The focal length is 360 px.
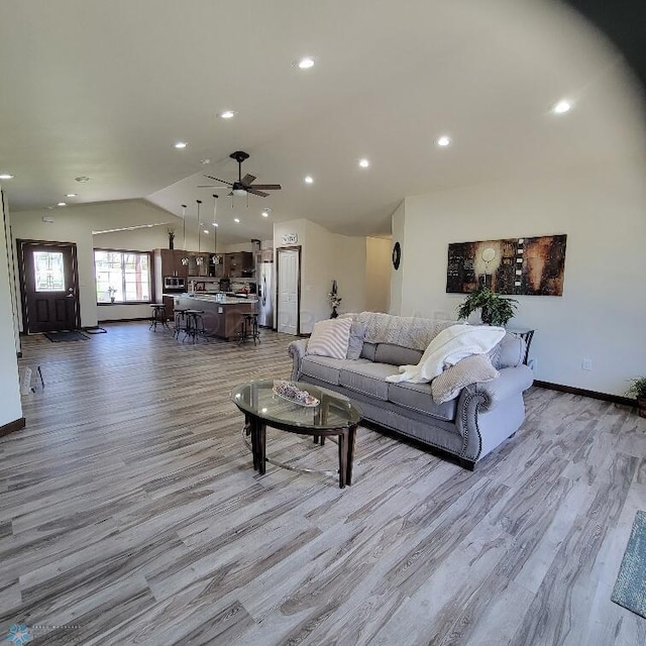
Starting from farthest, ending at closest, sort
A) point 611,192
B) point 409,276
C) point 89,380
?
1. point 409,276
2. point 89,380
3. point 611,192

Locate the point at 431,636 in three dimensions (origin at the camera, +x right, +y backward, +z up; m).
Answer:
(0.43, -1.41, -1.23)

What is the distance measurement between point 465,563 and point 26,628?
1.90m

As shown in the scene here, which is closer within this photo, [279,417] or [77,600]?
[77,600]

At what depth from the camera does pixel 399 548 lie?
73.1 inches

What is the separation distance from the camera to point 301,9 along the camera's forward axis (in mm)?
2150

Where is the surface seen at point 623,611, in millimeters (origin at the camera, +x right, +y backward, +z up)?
(1277, -1521, -1226)

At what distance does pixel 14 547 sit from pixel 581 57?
4775 mm

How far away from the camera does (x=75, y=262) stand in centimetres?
863

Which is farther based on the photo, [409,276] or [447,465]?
[409,276]

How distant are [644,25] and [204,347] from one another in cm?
683

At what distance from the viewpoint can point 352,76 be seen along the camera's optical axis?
3.16 meters

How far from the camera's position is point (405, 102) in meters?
3.71

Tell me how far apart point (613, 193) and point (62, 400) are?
6528 mm

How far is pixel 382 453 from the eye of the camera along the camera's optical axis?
2.88 m

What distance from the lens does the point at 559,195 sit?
14.3 ft

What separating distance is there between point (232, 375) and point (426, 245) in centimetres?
359

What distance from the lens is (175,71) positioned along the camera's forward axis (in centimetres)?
257

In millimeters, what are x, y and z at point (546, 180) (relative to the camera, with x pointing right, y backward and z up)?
(2769, -4430, 1769)

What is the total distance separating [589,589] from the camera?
1622 millimetres

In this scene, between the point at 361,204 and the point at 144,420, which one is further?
the point at 361,204

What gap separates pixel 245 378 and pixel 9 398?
2.45 metres

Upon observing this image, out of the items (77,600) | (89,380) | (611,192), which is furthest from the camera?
(89,380)
